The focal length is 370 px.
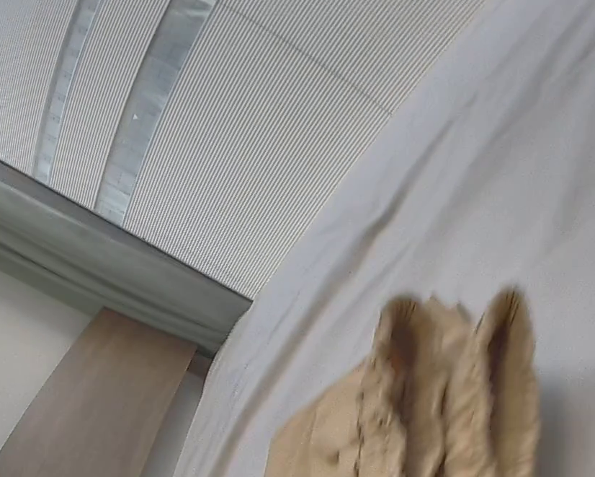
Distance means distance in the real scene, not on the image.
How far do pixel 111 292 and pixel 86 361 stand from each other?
0.841ft

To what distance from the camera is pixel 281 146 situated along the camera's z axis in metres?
1.142

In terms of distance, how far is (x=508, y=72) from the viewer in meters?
0.373

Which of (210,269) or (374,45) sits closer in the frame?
(374,45)

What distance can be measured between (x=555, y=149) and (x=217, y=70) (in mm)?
1038

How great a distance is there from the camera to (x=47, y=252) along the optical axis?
121.9 cm

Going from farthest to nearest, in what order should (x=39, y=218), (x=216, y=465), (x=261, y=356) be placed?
(x=39, y=218)
(x=261, y=356)
(x=216, y=465)

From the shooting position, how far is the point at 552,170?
0.675 feet

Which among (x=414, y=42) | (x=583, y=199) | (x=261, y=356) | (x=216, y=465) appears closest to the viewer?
(x=583, y=199)

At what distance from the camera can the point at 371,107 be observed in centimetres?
105.6

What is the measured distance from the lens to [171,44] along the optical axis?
42.35 inches

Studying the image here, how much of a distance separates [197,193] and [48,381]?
0.749 m

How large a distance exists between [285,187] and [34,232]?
85.9 centimetres

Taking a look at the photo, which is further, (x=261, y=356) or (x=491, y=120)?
(x=261, y=356)

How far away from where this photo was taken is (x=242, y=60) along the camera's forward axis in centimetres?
106.2

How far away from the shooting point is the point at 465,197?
0.292 metres

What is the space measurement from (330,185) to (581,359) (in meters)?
1.071

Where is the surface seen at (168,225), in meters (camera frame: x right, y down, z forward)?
(-0.443, -0.056, 1.302)

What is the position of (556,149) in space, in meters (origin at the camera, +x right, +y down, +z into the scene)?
(0.163, -0.067, 0.214)

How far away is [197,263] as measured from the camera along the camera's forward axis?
133.8 centimetres

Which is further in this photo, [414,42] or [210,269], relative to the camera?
[210,269]

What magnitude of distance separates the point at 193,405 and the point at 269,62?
1.131 m

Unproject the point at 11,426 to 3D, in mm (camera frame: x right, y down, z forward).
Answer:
(-871, 476, 877)
